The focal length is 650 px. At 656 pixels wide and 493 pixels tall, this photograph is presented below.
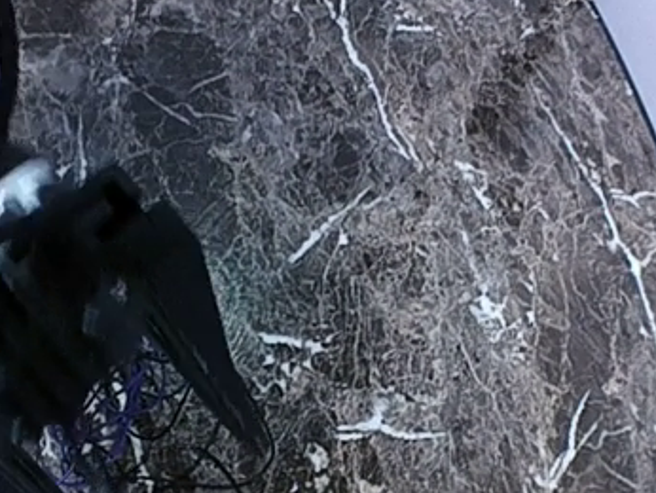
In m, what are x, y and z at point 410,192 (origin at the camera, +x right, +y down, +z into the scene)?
(0.059, -0.039, 0.464)

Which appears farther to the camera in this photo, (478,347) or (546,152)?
(546,152)

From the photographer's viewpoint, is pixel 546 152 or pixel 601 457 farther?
pixel 546 152

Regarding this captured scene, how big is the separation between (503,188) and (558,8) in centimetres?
29.0

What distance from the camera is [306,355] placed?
383 mm

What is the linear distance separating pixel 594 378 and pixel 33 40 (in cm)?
48.0

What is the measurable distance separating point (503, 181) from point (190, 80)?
0.817ft

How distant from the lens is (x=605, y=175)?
54.3 centimetres

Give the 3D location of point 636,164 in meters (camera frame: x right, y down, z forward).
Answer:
(0.291, -0.079, 0.566)

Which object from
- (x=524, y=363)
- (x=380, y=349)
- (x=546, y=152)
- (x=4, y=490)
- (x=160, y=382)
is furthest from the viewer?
(x=546, y=152)

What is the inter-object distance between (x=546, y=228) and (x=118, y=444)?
34.9cm

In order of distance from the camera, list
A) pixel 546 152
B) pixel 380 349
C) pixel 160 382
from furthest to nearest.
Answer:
pixel 546 152
pixel 380 349
pixel 160 382

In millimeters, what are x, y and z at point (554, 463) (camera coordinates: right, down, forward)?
(154, 139, 399)

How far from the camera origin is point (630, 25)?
2.171 ft

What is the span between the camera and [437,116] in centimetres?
51.1

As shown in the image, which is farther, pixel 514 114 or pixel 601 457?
pixel 514 114

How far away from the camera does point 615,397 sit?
438 millimetres

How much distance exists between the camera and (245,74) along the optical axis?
474mm

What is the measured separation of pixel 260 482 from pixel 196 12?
360mm

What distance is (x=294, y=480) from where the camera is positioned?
34.5cm

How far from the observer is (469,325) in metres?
0.427

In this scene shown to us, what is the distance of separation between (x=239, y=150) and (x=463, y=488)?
0.264 metres

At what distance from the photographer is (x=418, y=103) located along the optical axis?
51.1 cm
